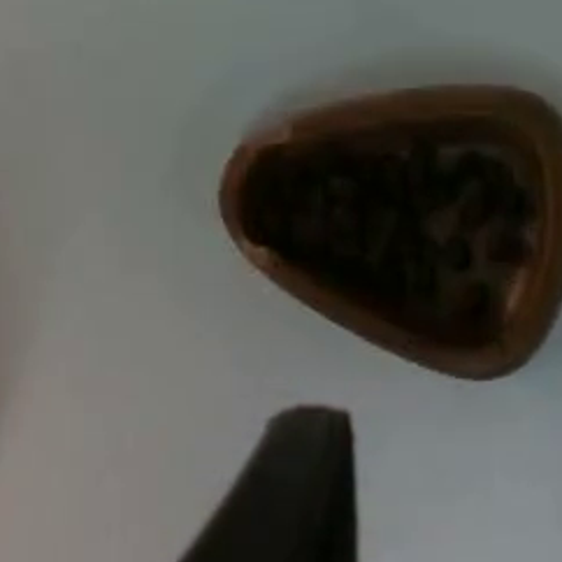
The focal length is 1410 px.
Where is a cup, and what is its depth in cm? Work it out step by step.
Position in the image: (407, 221)
Opposite edges: (400, 91), (400, 356)
Apparent size = 356 - 91 = 265 px
Actual size ≈ 6.9 cm
Distance = focal length * actual size / apparent size = 1410 * 6.9 / 265 = 36.7 cm
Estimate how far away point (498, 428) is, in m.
0.378
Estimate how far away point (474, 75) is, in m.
0.387
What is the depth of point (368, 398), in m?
0.382
